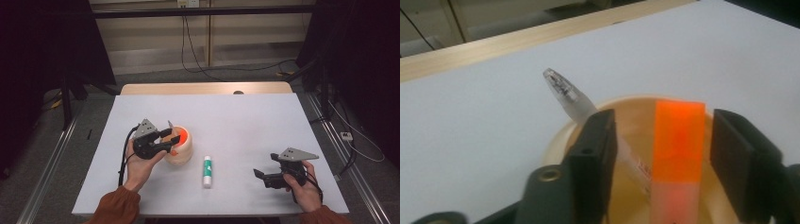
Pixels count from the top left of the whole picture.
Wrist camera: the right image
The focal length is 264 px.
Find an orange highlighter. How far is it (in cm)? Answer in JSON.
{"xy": [676, 150], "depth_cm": 12.0}
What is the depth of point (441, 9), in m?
1.16
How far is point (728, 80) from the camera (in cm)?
34.2
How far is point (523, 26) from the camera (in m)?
1.59
